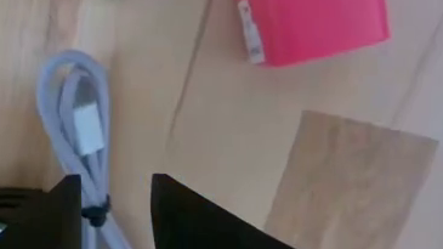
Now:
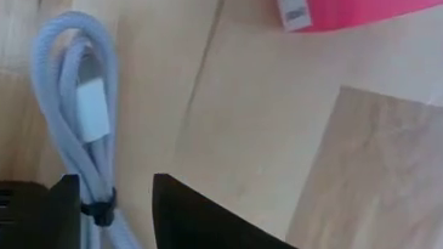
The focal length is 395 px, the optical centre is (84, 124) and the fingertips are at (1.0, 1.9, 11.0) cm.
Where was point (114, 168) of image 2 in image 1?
[107, 177]
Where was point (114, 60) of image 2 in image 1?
[106, 87]
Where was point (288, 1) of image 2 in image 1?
[251, 40]
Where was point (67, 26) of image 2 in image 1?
[66, 61]
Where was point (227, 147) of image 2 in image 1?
[207, 161]
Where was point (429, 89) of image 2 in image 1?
[380, 114]
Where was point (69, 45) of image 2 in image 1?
[68, 76]
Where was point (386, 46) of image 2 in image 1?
[338, 78]
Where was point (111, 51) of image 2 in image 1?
[103, 81]
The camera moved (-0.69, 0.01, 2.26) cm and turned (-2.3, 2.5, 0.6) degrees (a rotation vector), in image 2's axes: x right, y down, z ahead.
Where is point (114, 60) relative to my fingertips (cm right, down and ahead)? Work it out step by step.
Same point in image 1: (106, 87)
Lens distortion: small
Without the rotation = (106, 87) rotated by (2.3, -2.5, -0.6) degrees = (88, 71)
Disparity in x = 88 - 114 = -26 px
Pixels from centre = 88 - 84 = 4 px
Depth = (focal length * move right - pixels from centre * move ahead) / disparity = (395 * (-0.69) - 4 * 2.26) / (-26) = (-272.55 - 9.04) / (-26) = -281.59 / (-26) = 10.8 cm
Right of the camera = (x - centre x) * depth / focal length = (114 - 84) * 10.8 / 395 = 0.8 cm
Down from the camera = (y - centre y) * depth / focal length = (60 - 124) * 10.8 / 395 = -1.7 cm
From the fingertips = (right, down, depth) - fingertips = (0.8, -1.7, 10.8) - (1.0, 1.9, 11.0) = (-0.2, -3.6, -0.2) cm
Would the fingertips close on that exact spot? no
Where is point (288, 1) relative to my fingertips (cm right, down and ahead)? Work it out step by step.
Same point in image 1: (251, 40)
Lens distortion: small
Without the rotation = (251, 40) rotated by (2.3, -2.5, -0.6) degrees = (232, 23)
Disparity in x = 232 - 288 = -56 px
Pixels from centre = 232 - 84 = 148 px
Depth = (focal length * move right - pixels from centre * move ahead) / disparity = (395 * (-0.69) - 148 * 2.26) / (-56) = (-272.55 - 334.48) / (-56) = -607.03 / (-56) = 10.8 cm
Right of the camera = (x - centre x) * depth / focal length = (288 - 84) * 10.8 / 395 = 5.6 cm
Down from the camera = (y - centre y) * depth / focal length = (1 - 124) * 10.8 / 395 = -3.4 cm
From the fingertips = (right, down, depth) - fingertips = (5.6, -3.4, 10.8) - (1.0, 1.9, 11.0) = (4.6, -5.3, -0.2) cm
Would the fingertips close on that exact spot? no
